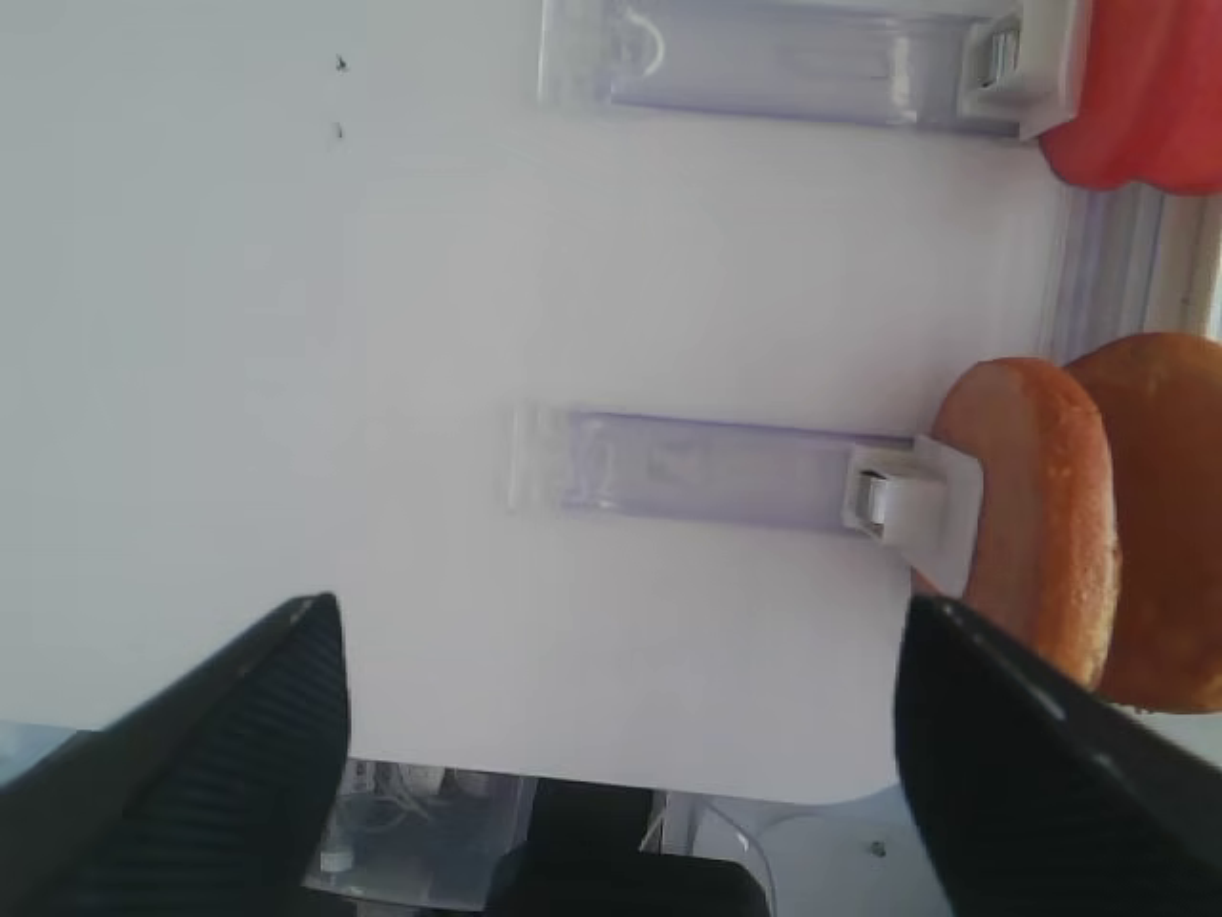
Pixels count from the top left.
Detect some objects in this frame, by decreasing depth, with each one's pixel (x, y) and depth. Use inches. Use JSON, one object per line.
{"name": "brown bread bun", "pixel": [1158, 398], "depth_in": 9.3}
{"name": "brown bread bun", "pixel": [1045, 568], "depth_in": 8.2}

